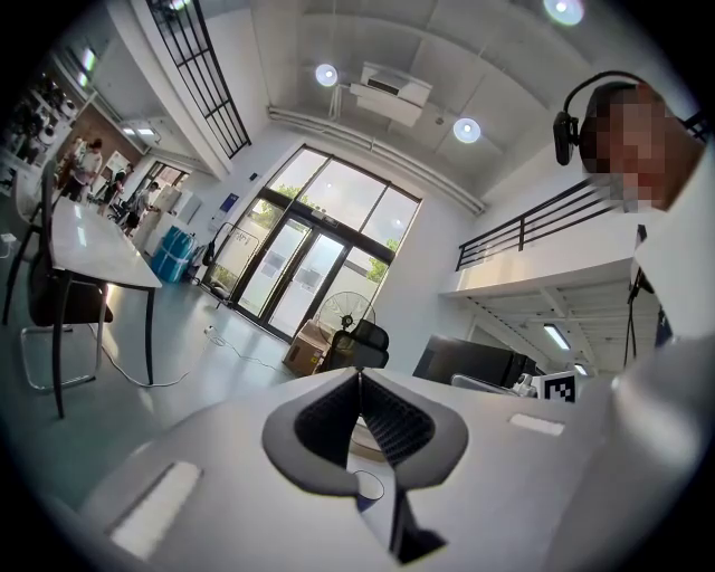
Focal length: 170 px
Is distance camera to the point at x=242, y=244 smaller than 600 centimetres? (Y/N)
Y

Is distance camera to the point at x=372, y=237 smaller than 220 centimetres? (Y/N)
N

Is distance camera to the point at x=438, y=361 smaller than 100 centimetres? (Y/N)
Y

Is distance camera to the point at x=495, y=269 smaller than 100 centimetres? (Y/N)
N

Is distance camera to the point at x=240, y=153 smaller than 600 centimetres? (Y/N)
Y

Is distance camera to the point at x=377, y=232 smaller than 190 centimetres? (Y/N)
N

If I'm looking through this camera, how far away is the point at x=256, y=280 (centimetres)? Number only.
320

